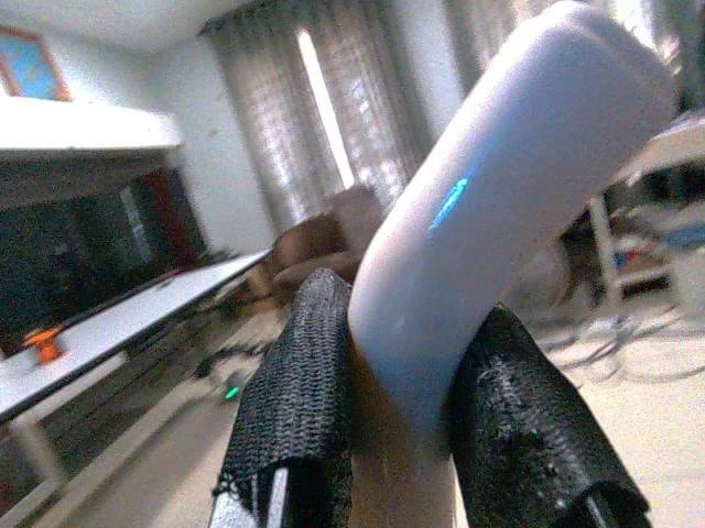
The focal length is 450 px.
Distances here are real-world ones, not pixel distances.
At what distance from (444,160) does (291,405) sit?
4.2 cm

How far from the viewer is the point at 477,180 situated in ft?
0.209

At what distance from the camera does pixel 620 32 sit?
6.5cm

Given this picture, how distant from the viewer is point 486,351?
0.217 ft

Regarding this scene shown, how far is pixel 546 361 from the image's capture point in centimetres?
6.6

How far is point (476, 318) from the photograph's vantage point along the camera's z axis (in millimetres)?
67

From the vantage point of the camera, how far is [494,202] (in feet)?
0.208

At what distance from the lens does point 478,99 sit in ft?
0.224

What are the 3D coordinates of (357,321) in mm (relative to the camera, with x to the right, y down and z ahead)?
(1, 10, 71)

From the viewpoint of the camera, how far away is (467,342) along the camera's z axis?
0.068 meters

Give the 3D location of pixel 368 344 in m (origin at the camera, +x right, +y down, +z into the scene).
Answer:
(0.002, 0.013, 0.069)

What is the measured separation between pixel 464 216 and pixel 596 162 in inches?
0.83

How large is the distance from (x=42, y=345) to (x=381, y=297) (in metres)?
1.312

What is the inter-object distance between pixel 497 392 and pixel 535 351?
11 mm

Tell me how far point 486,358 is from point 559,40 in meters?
0.047

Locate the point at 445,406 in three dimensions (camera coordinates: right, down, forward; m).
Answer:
(0.015, 0.023, 0.070)

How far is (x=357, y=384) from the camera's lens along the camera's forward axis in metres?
0.071

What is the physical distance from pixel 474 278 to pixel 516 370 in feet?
0.045
